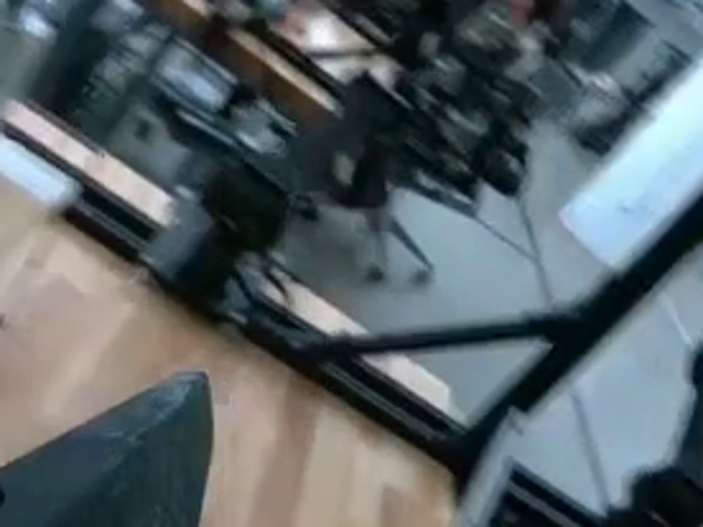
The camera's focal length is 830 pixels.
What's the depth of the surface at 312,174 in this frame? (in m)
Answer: 0.895
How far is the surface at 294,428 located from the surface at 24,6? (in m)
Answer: 0.479
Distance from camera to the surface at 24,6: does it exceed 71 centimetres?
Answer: No
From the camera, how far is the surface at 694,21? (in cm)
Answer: 455.4
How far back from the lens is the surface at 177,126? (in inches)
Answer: 104.9
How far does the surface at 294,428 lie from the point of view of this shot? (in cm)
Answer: 83.1
